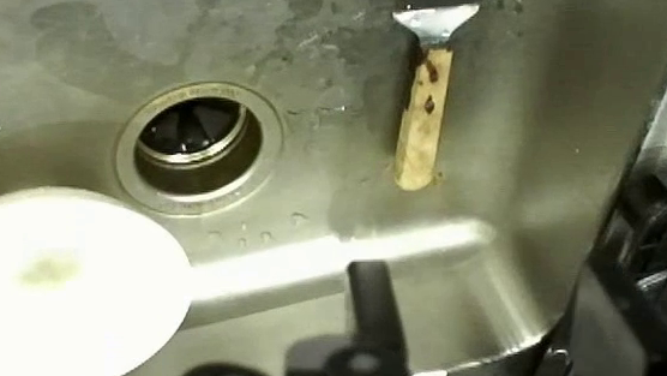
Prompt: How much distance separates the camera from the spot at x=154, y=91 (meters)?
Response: approximately 0.544 meters

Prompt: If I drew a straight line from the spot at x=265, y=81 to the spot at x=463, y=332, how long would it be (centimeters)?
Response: approximately 25.3 centimeters

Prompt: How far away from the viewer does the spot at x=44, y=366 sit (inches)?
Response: approximately 23.0 inches

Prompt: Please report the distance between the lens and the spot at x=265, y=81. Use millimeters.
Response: approximately 566 millimeters

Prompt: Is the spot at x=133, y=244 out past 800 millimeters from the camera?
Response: no

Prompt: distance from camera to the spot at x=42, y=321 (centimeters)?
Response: approximately 57.8 centimeters

